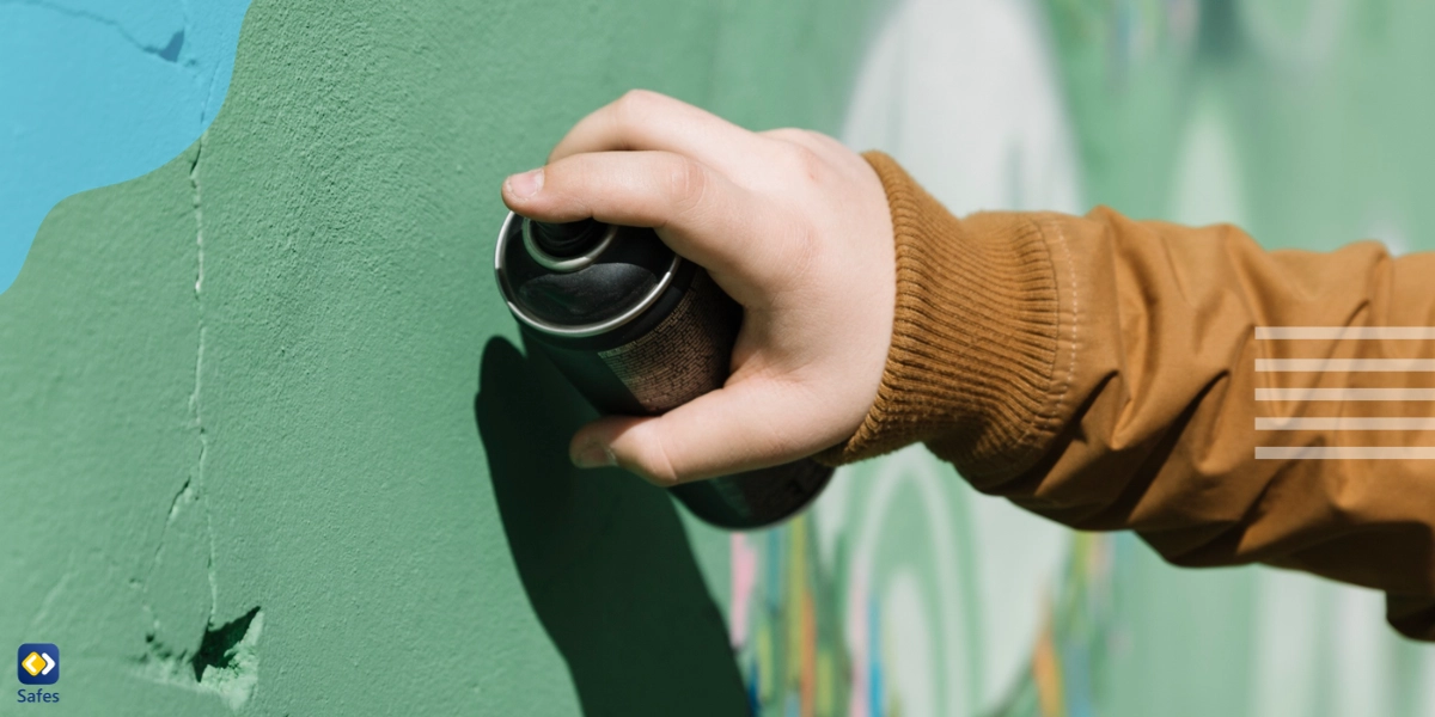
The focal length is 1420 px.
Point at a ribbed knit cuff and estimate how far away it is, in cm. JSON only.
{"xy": [963, 336], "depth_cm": 47.6}
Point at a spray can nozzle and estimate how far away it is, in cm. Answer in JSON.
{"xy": [566, 243], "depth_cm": 42.1}
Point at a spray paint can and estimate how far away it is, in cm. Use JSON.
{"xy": [640, 342], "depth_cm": 42.3}
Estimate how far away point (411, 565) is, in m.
0.469
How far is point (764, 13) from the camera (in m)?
0.645
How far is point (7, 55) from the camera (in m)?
0.370
